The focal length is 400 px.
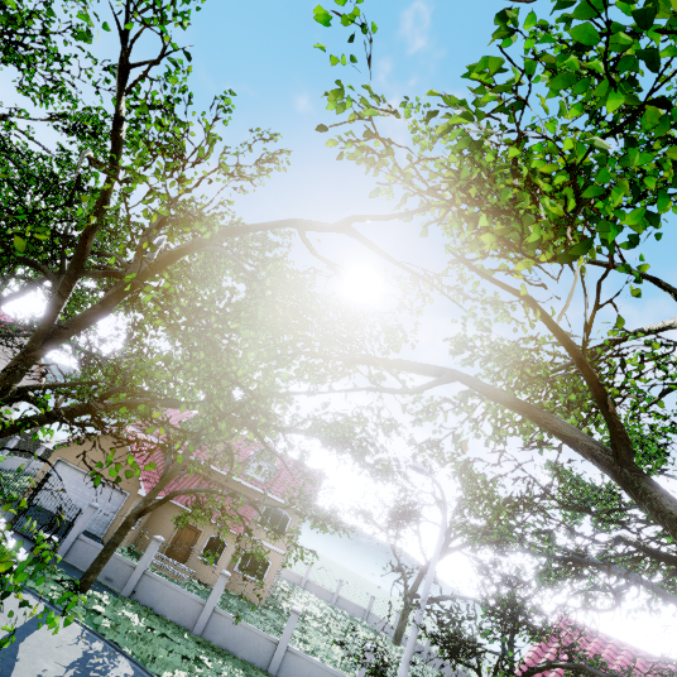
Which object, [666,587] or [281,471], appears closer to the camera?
[666,587]

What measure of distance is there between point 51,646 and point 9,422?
10.8 m

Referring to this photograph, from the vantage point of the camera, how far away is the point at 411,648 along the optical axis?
11.8m

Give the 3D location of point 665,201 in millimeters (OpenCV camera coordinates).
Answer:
(1800, -761, 2129)

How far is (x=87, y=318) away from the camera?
9118 millimetres

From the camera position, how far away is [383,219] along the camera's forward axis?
7.46 m

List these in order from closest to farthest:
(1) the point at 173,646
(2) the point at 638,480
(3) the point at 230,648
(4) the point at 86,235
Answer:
(2) the point at 638,480 < (4) the point at 86,235 < (1) the point at 173,646 < (3) the point at 230,648

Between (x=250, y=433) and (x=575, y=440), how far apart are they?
4.16m

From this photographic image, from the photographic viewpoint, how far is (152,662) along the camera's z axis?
14.7 meters

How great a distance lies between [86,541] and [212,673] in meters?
9.00

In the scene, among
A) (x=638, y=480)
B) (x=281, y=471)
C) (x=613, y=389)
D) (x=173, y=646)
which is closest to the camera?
(x=638, y=480)

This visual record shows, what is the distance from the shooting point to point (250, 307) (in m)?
4.81

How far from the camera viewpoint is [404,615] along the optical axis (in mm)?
36382

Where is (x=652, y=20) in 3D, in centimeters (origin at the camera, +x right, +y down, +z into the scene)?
(110, -112, 132)

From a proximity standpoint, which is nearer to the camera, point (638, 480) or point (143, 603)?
point (638, 480)

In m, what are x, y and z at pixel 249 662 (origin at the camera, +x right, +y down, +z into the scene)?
(-3.80, 13.85, 18.36)

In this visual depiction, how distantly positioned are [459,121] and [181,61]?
12.8 ft

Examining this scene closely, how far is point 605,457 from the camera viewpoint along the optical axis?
4125mm

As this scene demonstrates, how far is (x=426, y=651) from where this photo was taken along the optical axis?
3604cm

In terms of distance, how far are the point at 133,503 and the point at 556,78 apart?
93.6 feet

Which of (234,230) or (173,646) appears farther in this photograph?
(173,646)

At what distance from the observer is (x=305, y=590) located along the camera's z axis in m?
41.7

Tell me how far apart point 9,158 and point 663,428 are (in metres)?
23.9
